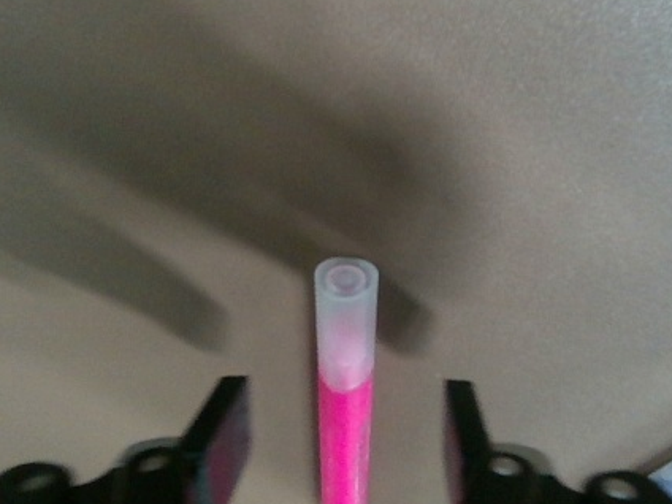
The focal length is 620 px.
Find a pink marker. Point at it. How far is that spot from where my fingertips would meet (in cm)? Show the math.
Where the fingertips would meet: at (344, 437), depth ≈ 16.4 cm
Pink marker: at (344, 281), depth ≈ 14.8 cm
Forward = object depth - fingertip depth = 14.8 - 16.4 = -1.6 cm
Right of the fingertips ≈ 0.1 cm
Down from the fingertips ≈ -4.4 cm
Total distance = √(forward² + right² + down²) = √((-1.6)² + 0.1² + (-4.4)²) = 4.7 cm
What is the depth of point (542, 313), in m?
0.16
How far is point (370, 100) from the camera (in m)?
0.12
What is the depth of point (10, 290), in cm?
16.0
